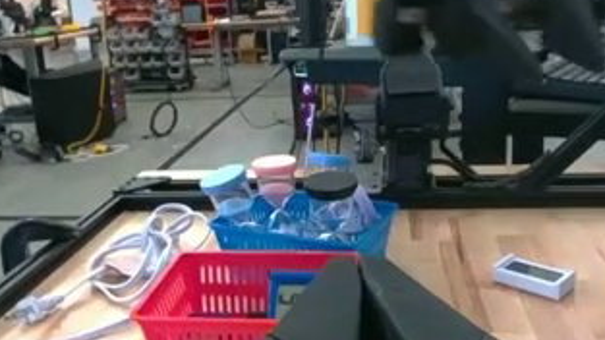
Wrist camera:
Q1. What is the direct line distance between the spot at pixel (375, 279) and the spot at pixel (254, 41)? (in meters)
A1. 5.278

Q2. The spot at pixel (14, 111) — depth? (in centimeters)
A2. 430.3

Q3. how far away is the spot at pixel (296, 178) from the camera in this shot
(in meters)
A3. 0.646

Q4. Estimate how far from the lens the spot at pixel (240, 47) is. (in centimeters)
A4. 527.6

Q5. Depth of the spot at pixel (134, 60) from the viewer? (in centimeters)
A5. 505.6

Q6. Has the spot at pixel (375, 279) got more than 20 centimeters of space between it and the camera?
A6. no

